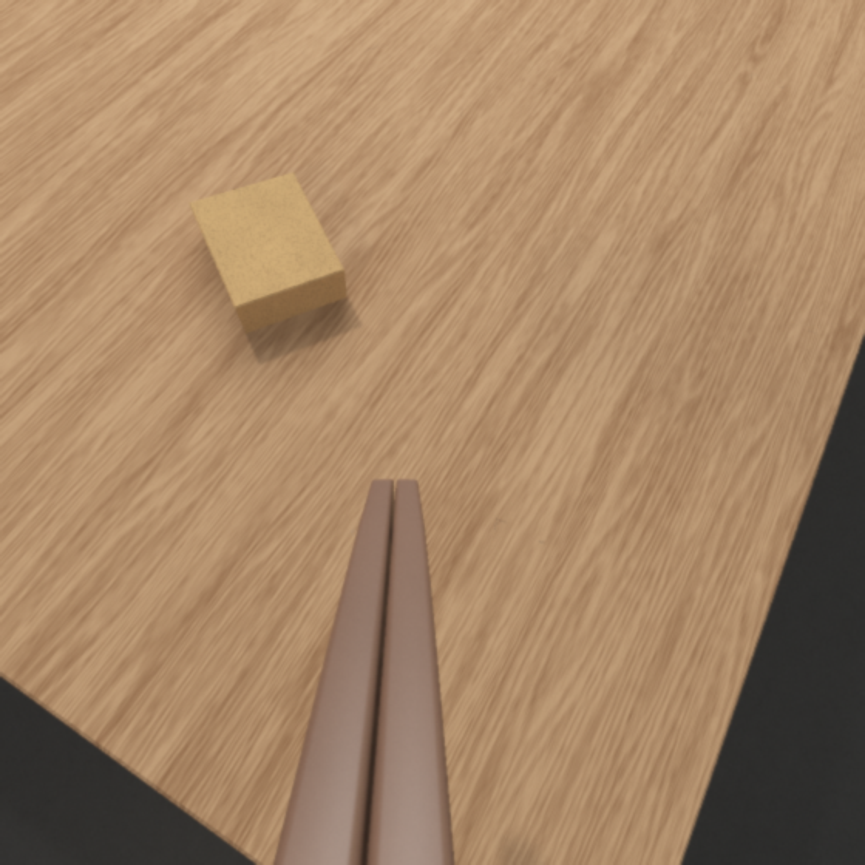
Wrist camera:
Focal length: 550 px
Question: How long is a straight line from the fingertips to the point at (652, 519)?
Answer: approx. 18.9 centimeters

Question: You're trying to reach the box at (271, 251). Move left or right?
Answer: left

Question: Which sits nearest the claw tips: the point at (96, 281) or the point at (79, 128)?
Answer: the point at (96, 281)

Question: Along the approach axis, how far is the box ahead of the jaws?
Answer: approx. 18.3 centimeters

